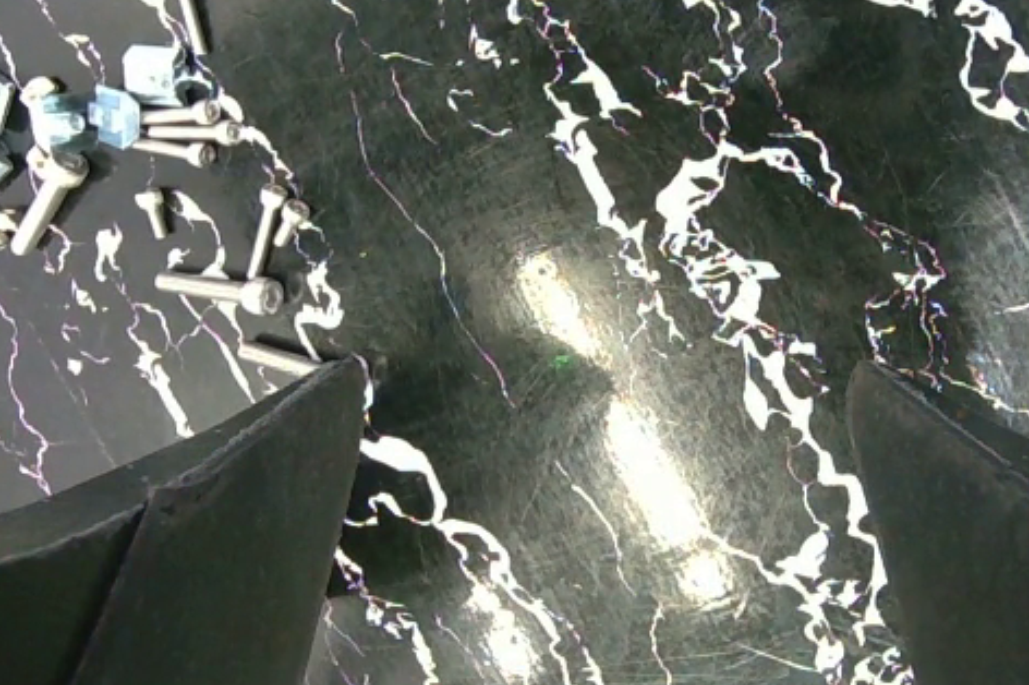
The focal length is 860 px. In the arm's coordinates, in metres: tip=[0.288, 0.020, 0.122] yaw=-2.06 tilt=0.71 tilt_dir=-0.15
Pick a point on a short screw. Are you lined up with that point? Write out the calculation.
Short screw: at (151, 199)
Going straight down, the gripper lands at: (710, 264)
Offset right in the picture ≈ -0.193 m
Offset up in the picture ≈ 0.015 m
Picture right, in the arm's axes = (cos(yaw), sin(yaw)) = (cos(-2.06), sin(-2.06)) = (-0.470, -0.883)
Picture up, in the arm's axes = (-sin(yaw), cos(yaw)) = (0.883, -0.470)
Move = offset right * picture right + offset up * picture up = -0.193 * (-0.470, -0.883) + 0.015 * (0.883, -0.470) = (0.104, 0.163) m
New position = tip + move = (0.288, 0.020) + (0.104, 0.163) = (0.392, 0.183) m
Distance to move = sqrt(0.104^2 + 0.163^2) = 0.193 m
Lined up (within 0.02 m)? 0.193 >= 0.02, so no
